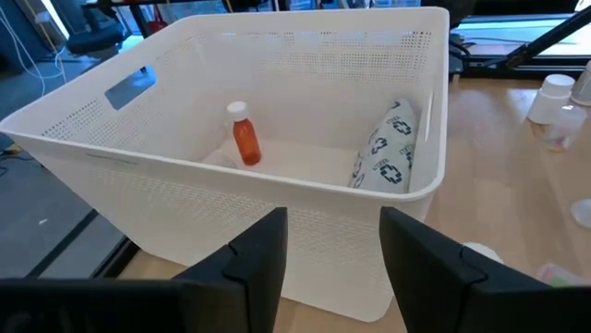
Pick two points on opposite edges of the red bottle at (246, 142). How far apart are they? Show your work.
Physical size ≈ 10.8 cm
Endpoints: (233, 101), (254, 165)
Size in the image = √((254 − 233)² + (165 − 101)²) = 67 px
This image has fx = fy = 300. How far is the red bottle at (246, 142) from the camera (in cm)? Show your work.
Distance from the camera = focal length × physical size / size in the image = 300 × 10.8 / 67 = 48.4 cm
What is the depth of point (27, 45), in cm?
332.9
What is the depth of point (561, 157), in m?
0.446
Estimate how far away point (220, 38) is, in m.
0.436
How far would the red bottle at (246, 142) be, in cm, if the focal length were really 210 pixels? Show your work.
Distance from the camera = focal length × physical size / size in the image = 210 × 10.8 / 67 = 33.9 cm
